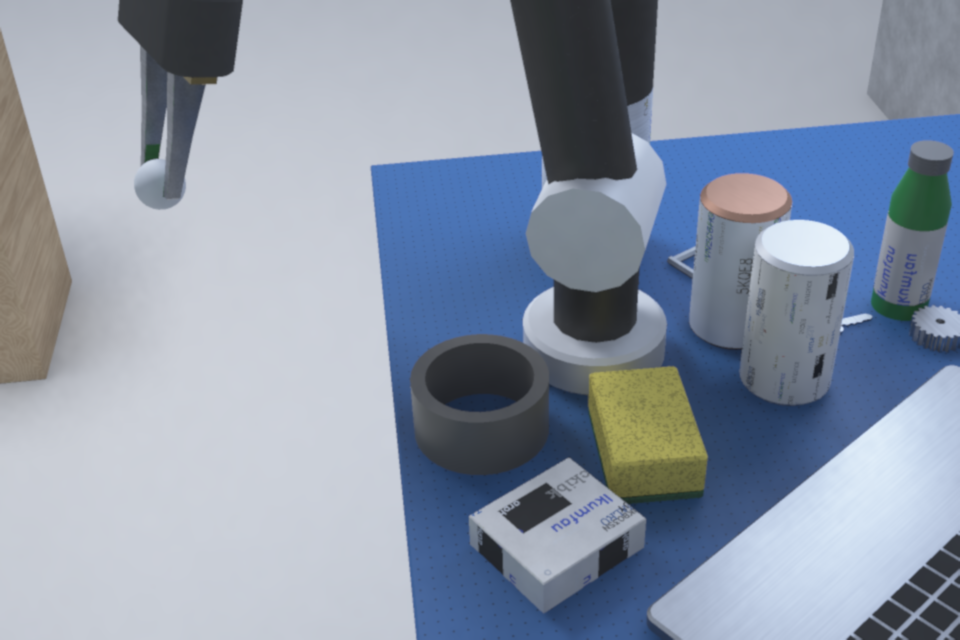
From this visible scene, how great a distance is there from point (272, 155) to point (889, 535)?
2404 millimetres

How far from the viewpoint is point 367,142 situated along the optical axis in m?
3.011

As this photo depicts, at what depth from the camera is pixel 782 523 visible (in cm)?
76.9

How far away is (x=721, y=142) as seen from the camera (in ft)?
3.925

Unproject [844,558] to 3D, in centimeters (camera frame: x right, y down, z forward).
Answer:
(22.4, 14.6, 74.4)

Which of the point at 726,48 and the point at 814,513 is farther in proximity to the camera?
the point at 726,48

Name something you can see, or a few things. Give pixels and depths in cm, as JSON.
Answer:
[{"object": "bottle", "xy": [914, 233], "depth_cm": 90.7}, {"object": "ball", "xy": [154, 185], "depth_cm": 93.6}]

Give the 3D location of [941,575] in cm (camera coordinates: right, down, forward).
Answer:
(27.8, 15.4, 73.1)

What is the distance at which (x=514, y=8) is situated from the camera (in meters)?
0.764

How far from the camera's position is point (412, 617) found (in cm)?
181.0

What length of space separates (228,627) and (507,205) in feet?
3.208

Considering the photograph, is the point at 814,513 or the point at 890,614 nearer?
the point at 890,614

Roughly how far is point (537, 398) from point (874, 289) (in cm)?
32.0

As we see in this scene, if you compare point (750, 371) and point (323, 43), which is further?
point (323, 43)

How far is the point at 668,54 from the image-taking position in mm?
3367

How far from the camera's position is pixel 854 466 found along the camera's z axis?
31.82 inches

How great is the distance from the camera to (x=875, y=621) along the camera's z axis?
704 millimetres

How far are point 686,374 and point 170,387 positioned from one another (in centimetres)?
154.2
